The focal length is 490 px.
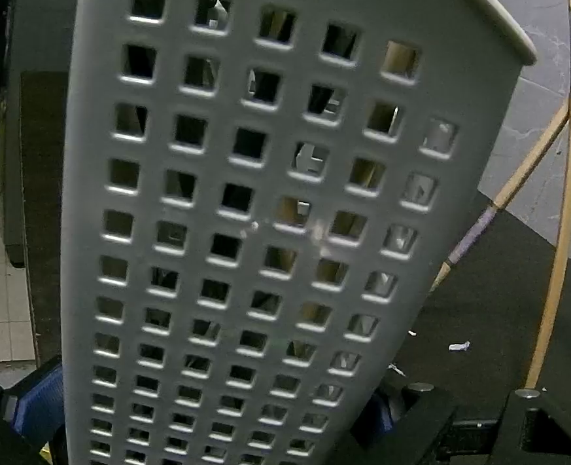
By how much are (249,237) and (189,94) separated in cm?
2.7

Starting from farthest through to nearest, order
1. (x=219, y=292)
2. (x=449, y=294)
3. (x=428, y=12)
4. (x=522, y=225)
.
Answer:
(x=522, y=225), (x=449, y=294), (x=219, y=292), (x=428, y=12)

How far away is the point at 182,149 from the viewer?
7.7 cm

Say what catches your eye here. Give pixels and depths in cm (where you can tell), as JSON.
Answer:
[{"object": "grey perforated utensil holder", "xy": [263, 160], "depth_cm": 7.9}, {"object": "crossed chopsticks", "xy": [564, 213]}]

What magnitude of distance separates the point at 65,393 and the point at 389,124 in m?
0.095

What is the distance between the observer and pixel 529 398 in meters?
0.091

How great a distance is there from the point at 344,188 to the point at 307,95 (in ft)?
0.056

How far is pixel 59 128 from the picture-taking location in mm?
373

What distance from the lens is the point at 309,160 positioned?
8.2cm

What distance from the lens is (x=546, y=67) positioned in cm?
46.5

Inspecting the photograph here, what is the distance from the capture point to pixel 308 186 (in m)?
0.081

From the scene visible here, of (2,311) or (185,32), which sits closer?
(185,32)

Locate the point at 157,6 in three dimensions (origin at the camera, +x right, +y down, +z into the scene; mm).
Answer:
(-19, -36, 69)

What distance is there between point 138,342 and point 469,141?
75 millimetres

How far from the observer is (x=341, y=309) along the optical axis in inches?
3.67

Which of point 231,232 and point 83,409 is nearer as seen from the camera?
point 231,232

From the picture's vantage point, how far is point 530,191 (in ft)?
1.634

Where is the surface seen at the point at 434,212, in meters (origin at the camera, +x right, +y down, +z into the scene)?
(0.027, -0.004, 0.084)
